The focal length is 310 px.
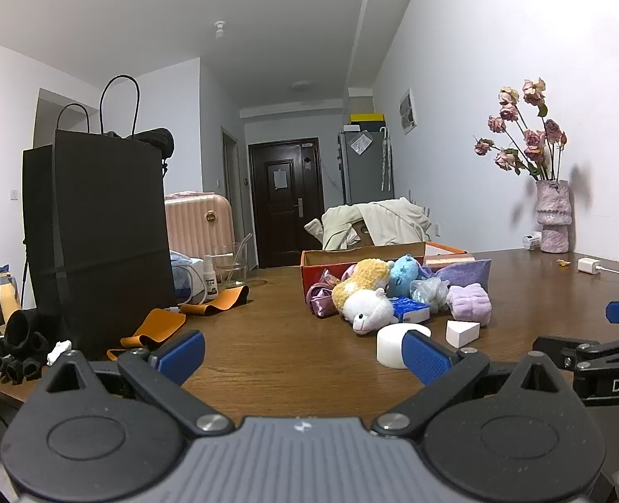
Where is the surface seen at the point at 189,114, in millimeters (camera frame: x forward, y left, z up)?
(2799, 1225, 1409)

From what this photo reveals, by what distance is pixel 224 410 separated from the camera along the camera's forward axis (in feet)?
0.816

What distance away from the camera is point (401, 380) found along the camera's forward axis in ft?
0.910

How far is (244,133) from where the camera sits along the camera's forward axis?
4912mm

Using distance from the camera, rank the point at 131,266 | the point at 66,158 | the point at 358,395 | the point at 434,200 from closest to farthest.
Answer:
the point at 358,395, the point at 66,158, the point at 131,266, the point at 434,200

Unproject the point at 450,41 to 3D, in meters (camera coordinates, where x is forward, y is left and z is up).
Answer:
(1.363, -0.831, 1.230)

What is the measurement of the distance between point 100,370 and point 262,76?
4138mm

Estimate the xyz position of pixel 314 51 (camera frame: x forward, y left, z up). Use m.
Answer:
(2.940, -0.062, 2.235)

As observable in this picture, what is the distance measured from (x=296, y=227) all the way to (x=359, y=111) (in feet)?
7.101

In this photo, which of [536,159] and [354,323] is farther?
[536,159]

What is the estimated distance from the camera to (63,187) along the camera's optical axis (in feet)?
1.009

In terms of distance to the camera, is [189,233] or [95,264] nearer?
[95,264]

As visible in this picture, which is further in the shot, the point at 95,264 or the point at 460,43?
the point at 460,43

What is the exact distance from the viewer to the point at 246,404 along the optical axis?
26.1 centimetres

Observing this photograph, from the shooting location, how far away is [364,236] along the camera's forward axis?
4.851ft

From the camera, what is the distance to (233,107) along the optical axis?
4193mm

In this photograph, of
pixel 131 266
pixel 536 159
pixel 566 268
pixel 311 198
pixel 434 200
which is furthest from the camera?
pixel 311 198

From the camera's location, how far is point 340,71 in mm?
3513

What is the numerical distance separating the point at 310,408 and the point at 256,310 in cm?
31.8

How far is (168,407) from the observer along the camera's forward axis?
62mm

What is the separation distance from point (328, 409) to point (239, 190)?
4.527 m

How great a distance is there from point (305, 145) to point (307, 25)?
2.592 metres

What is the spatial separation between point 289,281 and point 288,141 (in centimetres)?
459.0
